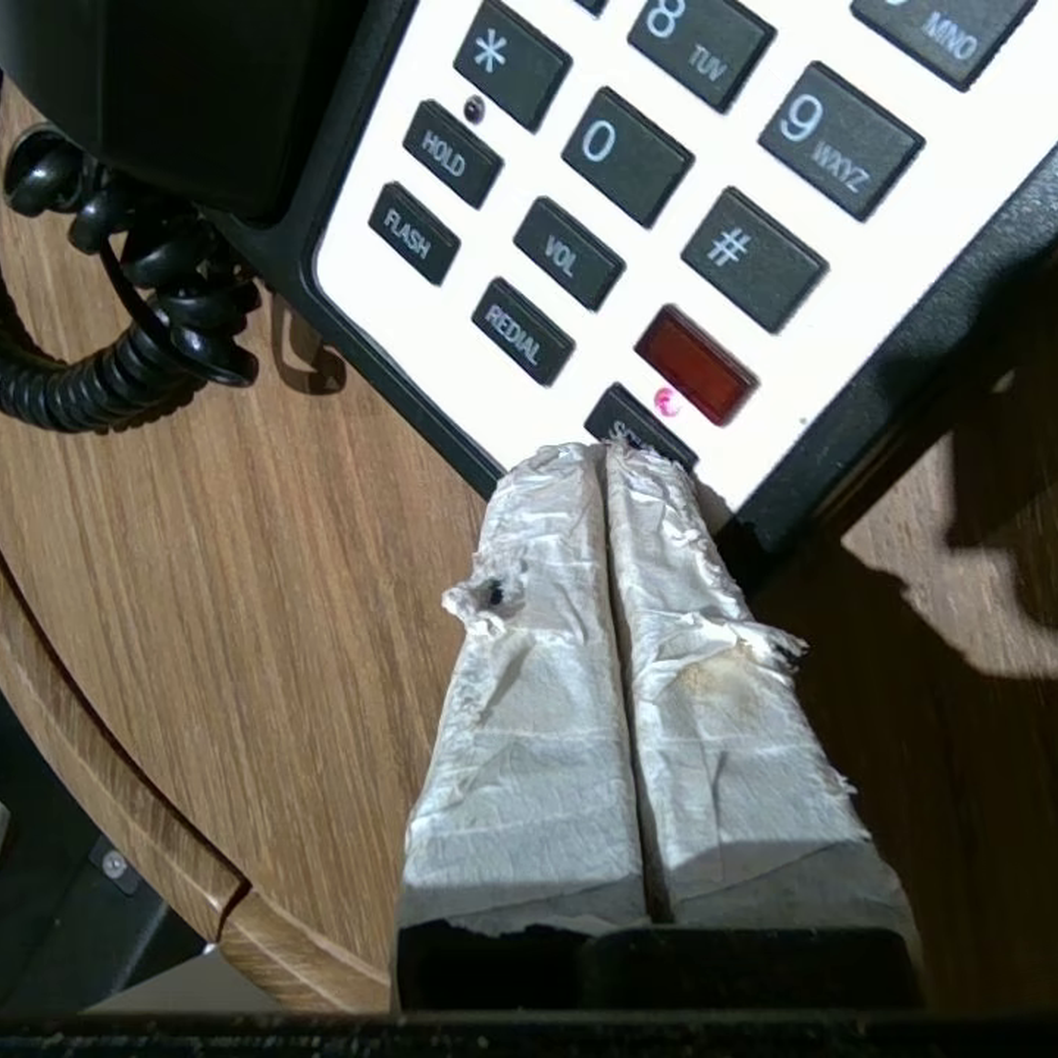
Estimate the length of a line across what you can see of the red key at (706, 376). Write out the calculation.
Physical size: about 1.5 cm
Endpoints: (650, 324), (741, 408)
Size in pixels = sqrt((741 - 650)^2 + (408 - 324)^2) = 124 px
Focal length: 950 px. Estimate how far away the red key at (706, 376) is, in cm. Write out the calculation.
Depth = focal length * physical size / size in pixels = 950 * 1.5 / 124 = 11.5 cm
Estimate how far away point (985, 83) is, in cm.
8.9
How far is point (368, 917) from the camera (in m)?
0.20
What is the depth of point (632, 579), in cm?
9.8
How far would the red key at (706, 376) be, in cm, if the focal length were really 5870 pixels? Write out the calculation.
Depth = focal length * physical size / size in pixels = 5870 * 1.5 / 124 = 71.0 cm
